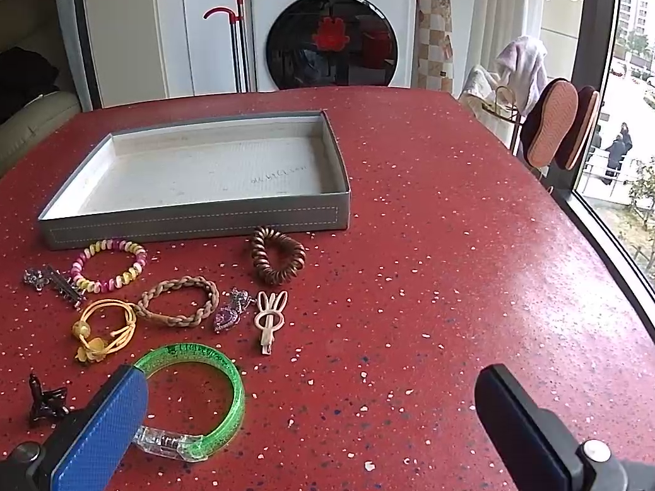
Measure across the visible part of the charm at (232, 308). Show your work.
Real size ≈ 3.4 cm
Edges: (215, 332), (246, 291)
Size in the image = √((246 − 215)² + (332 − 291)²) = 51 px
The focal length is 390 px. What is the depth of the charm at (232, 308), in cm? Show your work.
Depth = focal length × real size / size in the image = 390 × 3.4 / 51 = 26.0 cm
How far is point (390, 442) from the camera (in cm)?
18.9
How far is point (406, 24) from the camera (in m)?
1.218
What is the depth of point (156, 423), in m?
0.197
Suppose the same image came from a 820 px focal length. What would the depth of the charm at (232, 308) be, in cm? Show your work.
Depth = focal length × real size / size in the image = 820 × 3.4 / 51 = 54.7 cm
